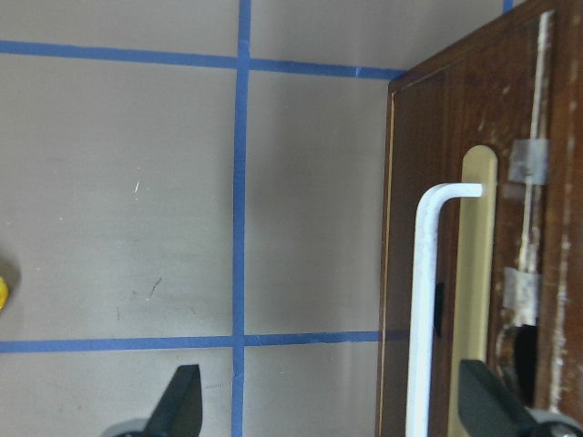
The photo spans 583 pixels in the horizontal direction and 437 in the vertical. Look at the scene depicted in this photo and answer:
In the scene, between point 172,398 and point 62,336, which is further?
point 62,336

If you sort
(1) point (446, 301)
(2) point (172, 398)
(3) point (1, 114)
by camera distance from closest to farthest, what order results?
(2) point (172, 398), (1) point (446, 301), (3) point (1, 114)

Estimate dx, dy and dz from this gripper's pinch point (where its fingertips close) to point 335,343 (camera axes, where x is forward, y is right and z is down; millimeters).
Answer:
(229, 26, 56)

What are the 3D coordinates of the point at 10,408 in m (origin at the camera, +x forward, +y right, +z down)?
(0.349, -0.236, 0.157)

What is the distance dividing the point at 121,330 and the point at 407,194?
26.3 centimetres

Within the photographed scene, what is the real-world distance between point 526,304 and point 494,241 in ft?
0.119

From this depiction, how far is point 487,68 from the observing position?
0.229m

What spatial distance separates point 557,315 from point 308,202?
8.88 inches

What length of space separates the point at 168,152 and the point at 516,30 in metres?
0.260

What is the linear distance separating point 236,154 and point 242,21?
0.110 m

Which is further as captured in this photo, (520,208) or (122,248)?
(122,248)

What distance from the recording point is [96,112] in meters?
0.339

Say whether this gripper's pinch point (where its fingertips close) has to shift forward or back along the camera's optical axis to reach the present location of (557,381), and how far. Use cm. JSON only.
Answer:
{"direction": "forward", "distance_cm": 2.0}

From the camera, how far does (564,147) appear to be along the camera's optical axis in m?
0.176

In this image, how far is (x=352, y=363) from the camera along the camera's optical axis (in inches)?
15.50

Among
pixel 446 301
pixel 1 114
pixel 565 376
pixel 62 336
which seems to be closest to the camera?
pixel 565 376

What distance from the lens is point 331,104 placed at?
1.211ft

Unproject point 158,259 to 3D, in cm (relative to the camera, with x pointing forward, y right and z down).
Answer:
(35.7, -11.5, 3.3)

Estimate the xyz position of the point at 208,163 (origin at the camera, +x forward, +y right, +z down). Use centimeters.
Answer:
(35.7, -7.2, -4.8)

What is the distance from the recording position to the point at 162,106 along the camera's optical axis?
34.7cm

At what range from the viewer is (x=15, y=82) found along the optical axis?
328 mm

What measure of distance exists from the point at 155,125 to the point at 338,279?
20.6 centimetres

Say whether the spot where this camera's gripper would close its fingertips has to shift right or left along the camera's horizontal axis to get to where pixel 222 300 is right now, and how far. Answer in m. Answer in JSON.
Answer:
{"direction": "left", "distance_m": 0.075}

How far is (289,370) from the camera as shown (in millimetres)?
384

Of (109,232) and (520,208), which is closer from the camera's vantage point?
(520,208)

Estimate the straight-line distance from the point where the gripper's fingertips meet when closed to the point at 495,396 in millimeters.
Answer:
61

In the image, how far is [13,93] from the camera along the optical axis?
328 mm
